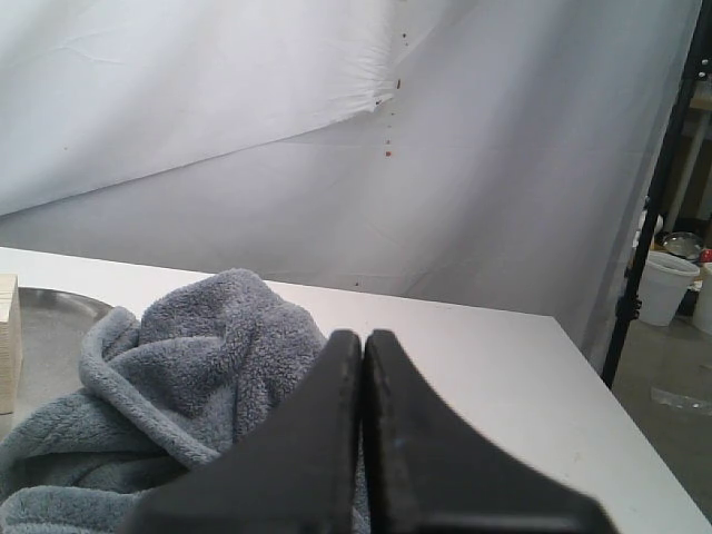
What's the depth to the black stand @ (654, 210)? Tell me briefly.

The camera is separated from the black stand @ (654, 210) by 935 millimeters.

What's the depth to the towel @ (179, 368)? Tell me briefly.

The camera is separated from the towel @ (179, 368) by 332 millimeters.

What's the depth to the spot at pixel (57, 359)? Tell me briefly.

The camera is separated from the spot at pixel (57, 359) by 486 millimeters.

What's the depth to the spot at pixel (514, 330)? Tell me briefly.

The camera is separated from the spot at pixel (514, 330) by 675 millimeters.

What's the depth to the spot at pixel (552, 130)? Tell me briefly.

The camera is separated from the spot at pixel (552, 130) by 941 millimeters.

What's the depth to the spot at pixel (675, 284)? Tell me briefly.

The camera is separated from the spot at pixel (675, 284) by 2406 millimeters.

